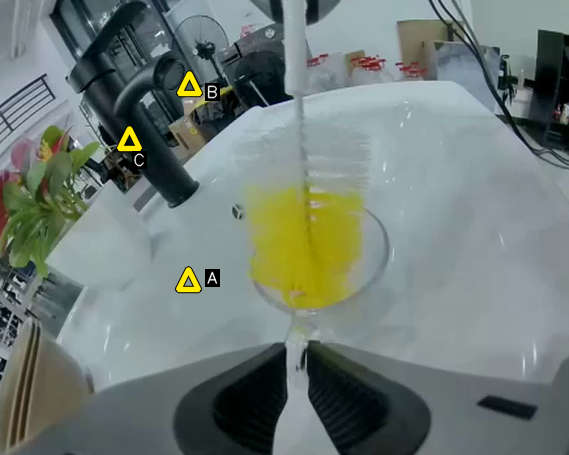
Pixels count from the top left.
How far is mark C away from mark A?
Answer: Approximately 14.7 centimetres
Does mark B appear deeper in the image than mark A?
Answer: Yes
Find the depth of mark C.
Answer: Approximately 15.5 centimetres
